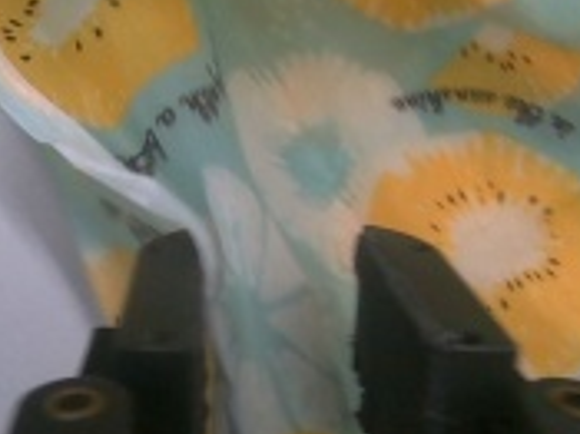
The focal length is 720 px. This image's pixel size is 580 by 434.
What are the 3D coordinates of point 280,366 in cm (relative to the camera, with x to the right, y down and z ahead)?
(-0.2, 2.2, 10.5)

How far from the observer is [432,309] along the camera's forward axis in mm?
81

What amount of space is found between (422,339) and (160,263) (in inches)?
1.45

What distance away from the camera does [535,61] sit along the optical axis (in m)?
0.140

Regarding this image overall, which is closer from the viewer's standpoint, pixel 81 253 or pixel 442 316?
pixel 442 316

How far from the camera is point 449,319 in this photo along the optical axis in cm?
8.0

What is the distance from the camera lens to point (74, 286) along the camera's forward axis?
12.2 cm

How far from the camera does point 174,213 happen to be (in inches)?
4.71

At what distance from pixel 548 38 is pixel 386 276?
0.076 metres

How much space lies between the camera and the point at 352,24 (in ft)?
0.472

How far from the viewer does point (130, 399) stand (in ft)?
0.223

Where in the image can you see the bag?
(508, 183)

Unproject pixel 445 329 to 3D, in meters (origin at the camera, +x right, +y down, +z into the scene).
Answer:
(0.016, 0.012, 0.077)

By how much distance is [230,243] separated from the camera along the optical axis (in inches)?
4.61

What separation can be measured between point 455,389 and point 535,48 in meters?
0.087
